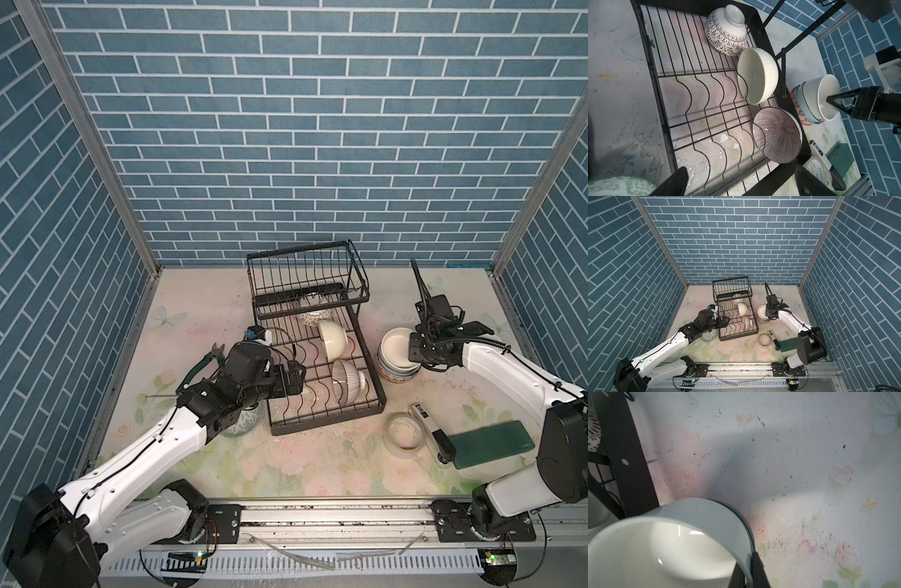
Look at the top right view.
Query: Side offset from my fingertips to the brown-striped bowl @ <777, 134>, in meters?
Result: 0.092 m to the right
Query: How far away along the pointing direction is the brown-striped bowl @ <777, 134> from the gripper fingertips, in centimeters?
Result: 14.9 cm
